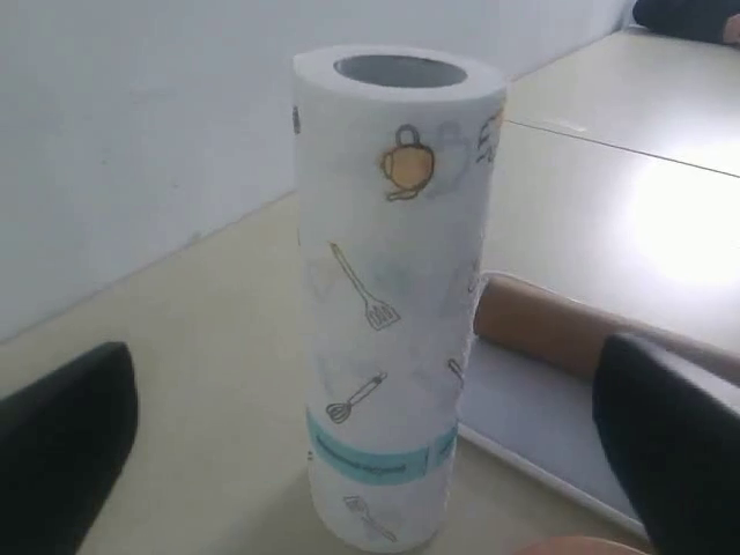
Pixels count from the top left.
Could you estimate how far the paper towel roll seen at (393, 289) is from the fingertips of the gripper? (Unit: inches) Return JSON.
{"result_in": 3.8}
